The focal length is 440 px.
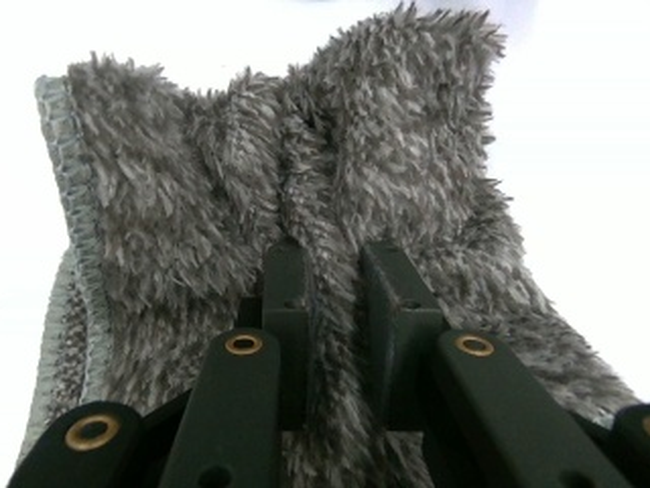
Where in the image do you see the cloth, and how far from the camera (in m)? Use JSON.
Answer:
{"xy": [299, 204], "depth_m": 0.097}

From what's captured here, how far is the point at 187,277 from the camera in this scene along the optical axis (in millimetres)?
93

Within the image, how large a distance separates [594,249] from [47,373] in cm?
14.2

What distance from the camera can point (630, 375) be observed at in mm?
116

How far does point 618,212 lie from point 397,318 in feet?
0.30

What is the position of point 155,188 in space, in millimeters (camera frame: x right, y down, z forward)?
(-37, -12, 92)

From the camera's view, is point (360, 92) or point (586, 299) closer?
point (360, 92)

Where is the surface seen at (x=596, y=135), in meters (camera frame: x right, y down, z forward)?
(0.082, -0.033, 0.139)

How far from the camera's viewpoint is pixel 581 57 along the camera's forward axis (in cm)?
14.9

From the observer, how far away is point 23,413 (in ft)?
0.33

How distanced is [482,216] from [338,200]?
0.03 meters

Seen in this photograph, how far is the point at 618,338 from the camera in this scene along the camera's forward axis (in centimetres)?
11.9

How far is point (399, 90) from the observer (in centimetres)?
9.8

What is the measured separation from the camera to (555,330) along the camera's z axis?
95mm

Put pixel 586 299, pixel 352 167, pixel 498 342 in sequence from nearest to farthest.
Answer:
pixel 498 342, pixel 352 167, pixel 586 299

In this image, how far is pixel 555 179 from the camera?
0.438 feet

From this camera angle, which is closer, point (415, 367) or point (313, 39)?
point (415, 367)
